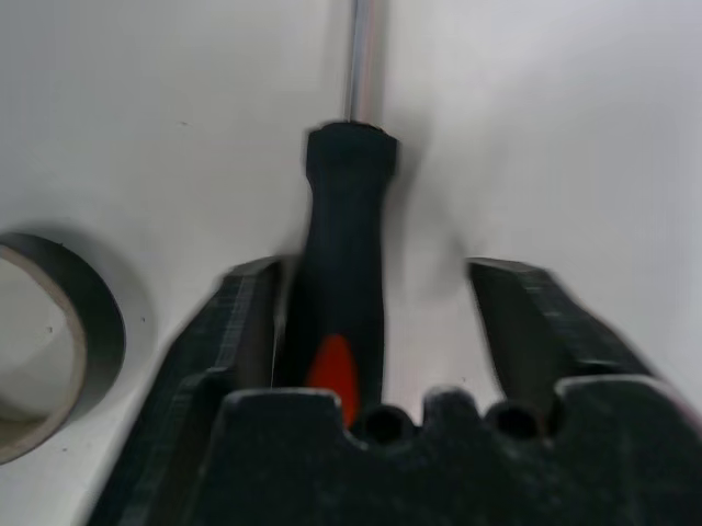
1. How far into the scene is the spot at pixel (202, 25), counting from the camera, in mm?
103 mm
2. which one closer to camera, the spot at pixel (430, 396) or the spot at pixel (150, 139)?
The spot at pixel (430, 396)
3. How far is the spot at pixel (394, 411) from me, looking through this camera, in mm?
61 mm
4. Quick one: depth of the spot at pixel (167, 18), in mm?
102 mm
5. Please tell me the depth of the spot at pixel (365, 235) as seen from the camera. (Unit: mm)
105 mm
